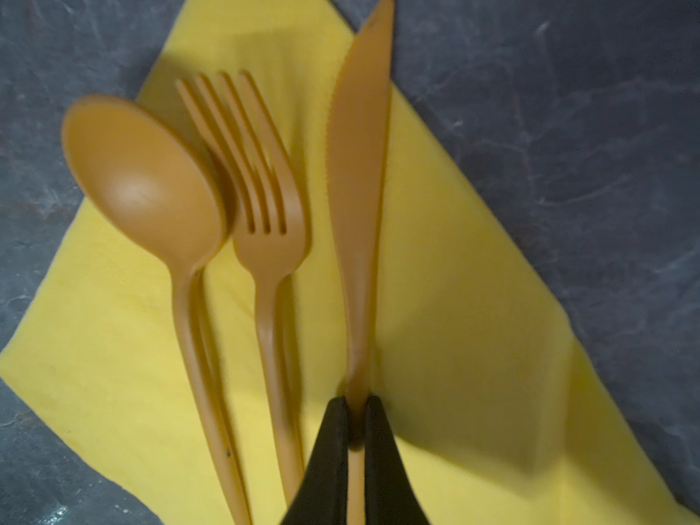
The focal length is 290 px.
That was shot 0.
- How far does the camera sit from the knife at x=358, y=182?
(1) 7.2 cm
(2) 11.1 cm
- (1) 7.2 cm
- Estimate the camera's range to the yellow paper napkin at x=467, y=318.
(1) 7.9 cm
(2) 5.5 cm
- (1) 7.9 cm
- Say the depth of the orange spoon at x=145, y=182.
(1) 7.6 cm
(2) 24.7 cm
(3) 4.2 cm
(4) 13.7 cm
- (1) 7.6 cm
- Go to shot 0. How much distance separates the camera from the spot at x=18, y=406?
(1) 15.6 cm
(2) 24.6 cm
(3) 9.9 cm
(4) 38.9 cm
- (1) 15.6 cm
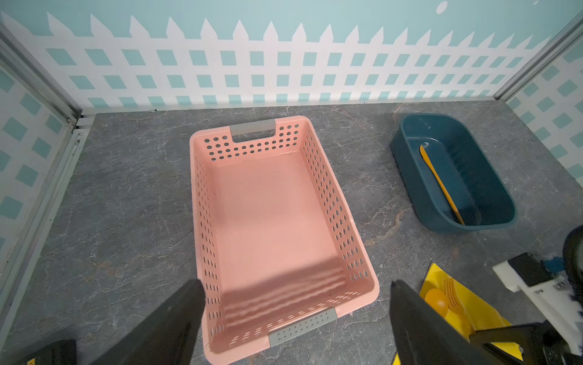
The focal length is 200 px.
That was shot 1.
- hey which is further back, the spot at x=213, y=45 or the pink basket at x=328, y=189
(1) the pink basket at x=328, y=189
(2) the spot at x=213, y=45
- (2) the spot at x=213, y=45
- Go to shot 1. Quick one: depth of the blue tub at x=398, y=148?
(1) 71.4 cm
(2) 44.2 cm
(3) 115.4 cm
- (2) 44.2 cm
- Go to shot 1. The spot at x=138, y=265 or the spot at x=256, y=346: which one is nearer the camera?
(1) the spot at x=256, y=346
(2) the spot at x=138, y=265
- (1) the spot at x=256, y=346
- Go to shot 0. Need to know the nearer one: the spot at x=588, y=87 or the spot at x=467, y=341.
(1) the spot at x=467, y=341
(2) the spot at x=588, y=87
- (2) the spot at x=588, y=87
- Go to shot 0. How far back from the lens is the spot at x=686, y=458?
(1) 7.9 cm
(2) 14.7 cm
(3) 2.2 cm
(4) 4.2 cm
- (1) 7.9 cm
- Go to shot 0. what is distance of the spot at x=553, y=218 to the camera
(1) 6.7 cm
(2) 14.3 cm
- (1) 6.7 cm
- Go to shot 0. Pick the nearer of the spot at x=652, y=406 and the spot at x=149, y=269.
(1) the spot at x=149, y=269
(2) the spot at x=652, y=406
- (2) the spot at x=652, y=406
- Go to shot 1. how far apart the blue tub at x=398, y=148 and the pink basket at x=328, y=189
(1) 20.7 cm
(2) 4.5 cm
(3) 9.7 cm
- (1) 20.7 cm
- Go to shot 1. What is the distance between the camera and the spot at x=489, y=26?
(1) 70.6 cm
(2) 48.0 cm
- (2) 48.0 cm
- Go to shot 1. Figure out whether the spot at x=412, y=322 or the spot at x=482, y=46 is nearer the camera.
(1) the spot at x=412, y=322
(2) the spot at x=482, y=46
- (1) the spot at x=412, y=322
